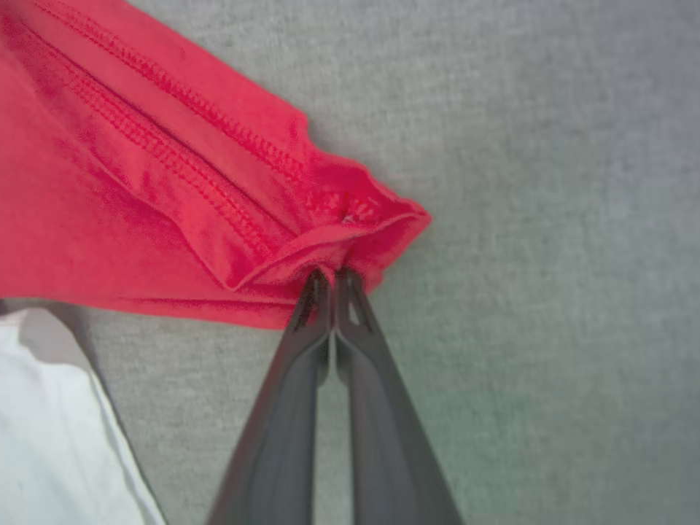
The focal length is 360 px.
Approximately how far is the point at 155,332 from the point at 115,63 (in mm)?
85

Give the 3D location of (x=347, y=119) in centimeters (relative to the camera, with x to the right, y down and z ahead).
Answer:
(-0.1, -4.1, 10.2)

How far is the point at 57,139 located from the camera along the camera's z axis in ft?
0.346

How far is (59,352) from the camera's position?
110mm

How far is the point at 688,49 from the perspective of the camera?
0.094m

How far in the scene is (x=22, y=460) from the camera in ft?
0.387

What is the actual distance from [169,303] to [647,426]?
5.77 inches

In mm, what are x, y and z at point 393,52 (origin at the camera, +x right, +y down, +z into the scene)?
(12, -59, 99)

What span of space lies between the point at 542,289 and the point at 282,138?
0.084 metres

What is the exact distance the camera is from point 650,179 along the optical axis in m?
0.096

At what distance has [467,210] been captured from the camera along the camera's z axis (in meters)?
0.101

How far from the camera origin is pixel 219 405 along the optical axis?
0.114m

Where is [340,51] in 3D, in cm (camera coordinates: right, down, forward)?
(-0.3, -6.1, 10.0)

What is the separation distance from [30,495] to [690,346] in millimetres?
224

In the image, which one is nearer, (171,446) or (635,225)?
(635,225)

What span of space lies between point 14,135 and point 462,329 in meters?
0.155

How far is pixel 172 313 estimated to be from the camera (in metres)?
0.110

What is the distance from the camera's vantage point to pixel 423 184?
4.01 inches

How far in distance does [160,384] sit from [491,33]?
14.7cm
